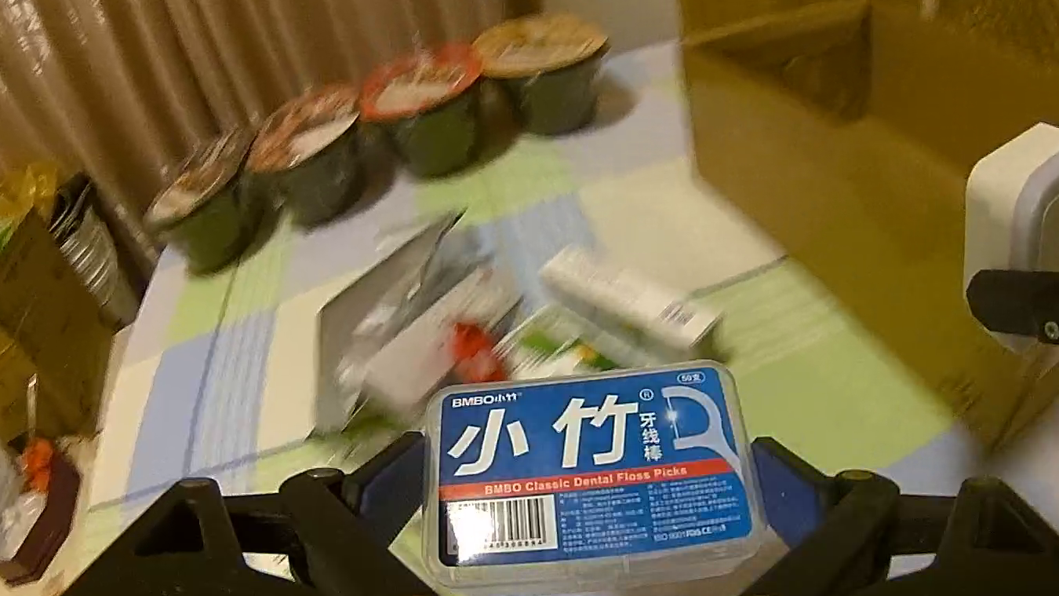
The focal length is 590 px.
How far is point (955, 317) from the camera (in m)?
0.252
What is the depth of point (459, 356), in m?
0.326
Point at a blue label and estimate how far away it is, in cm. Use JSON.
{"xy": [594, 466], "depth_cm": 13.5}
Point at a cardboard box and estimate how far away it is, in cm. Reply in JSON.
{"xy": [868, 186], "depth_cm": 27.7}
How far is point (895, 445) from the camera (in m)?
0.282
